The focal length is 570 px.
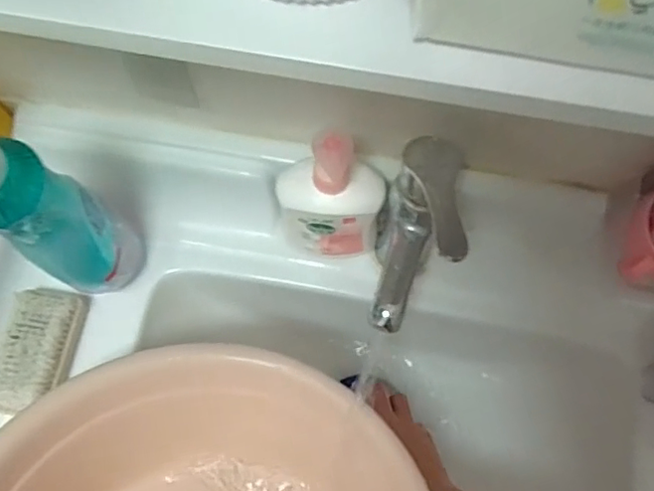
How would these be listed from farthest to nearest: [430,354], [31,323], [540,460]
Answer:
[430,354]
[540,460]
[31,323]

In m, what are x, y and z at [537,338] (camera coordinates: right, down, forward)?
(0.223, 0.098, 0.608)

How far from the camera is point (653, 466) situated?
0.548m

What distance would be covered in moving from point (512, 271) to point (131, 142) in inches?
16.51

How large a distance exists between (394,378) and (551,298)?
0.214 m

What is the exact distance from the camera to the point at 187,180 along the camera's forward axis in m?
0.598

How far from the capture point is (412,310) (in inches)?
26.98

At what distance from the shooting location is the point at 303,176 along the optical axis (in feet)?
1.605

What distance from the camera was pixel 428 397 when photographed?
690 mm

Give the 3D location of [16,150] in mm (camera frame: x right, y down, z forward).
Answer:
(-218, -66, 402)

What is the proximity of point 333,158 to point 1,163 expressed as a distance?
0.752ft

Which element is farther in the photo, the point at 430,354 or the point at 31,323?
the point at 430,354

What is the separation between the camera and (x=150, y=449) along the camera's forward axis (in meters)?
0.544

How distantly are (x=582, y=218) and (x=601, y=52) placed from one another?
1.165 ft

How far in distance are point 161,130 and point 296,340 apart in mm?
279

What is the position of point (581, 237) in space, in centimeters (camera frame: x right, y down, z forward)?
(25.1, -0.8, 56.5)

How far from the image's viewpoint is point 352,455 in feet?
1.550

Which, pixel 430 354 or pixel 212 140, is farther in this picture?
pixel 430 354

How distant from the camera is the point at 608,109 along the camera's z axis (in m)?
0.252

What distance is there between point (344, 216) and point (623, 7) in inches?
12.22

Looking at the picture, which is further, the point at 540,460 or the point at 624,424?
the point at 540,460

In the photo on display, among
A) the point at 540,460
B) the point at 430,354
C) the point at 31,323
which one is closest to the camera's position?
the point at 31,323

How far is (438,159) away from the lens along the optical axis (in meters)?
0.428
